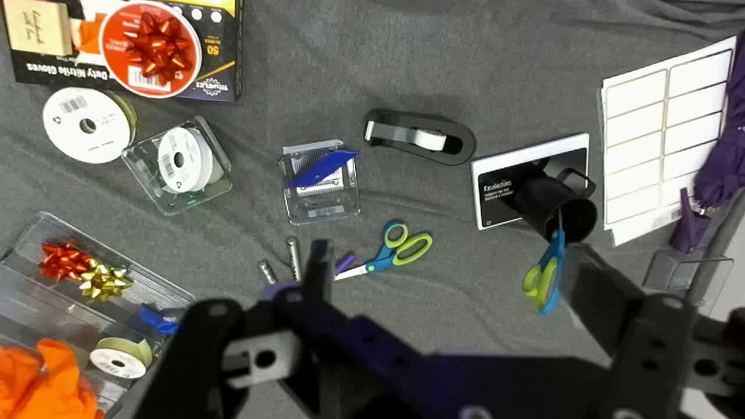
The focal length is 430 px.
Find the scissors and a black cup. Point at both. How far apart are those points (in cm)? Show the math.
Scissors: pixel (399, 245), depth ≈ 73.4 cm
Black cup: pixel (544, 195), depth ≈ 66.0 cm
Offset in the image plane ≈ 23.4 cm
Depth offset = 73.4 − 66.0 = 7.4 cm
Straight-line distance = √(offset in the image plane² + depth offset²) = √(23.4² + 7.4²) = 24.5 cm
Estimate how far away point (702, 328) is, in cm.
11.3
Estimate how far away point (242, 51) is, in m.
0.572
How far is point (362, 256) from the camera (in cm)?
73.5
